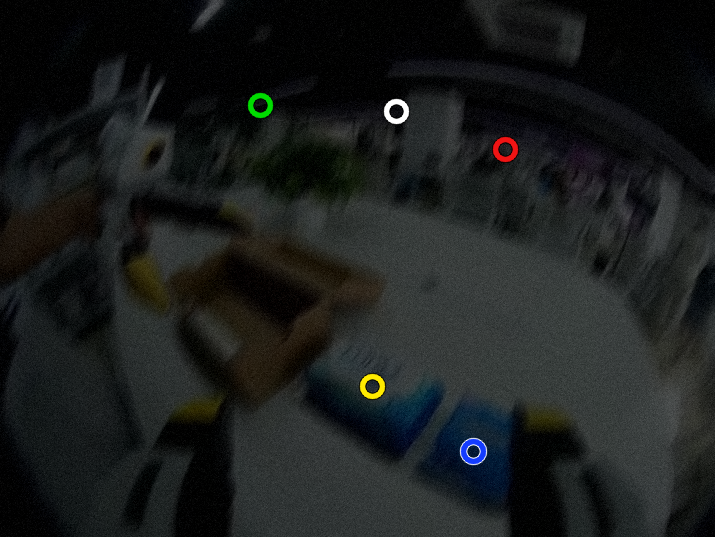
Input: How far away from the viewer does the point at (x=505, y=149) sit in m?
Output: 5.216 m
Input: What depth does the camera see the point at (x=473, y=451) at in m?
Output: 0.169 m
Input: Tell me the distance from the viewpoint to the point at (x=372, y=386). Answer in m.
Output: 0.230 m
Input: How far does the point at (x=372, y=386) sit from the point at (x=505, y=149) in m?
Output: 7.114 m
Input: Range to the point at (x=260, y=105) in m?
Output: 5.572 m
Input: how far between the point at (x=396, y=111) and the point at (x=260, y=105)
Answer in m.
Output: 3.748 m
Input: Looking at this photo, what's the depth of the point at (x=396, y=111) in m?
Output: 5.316 m
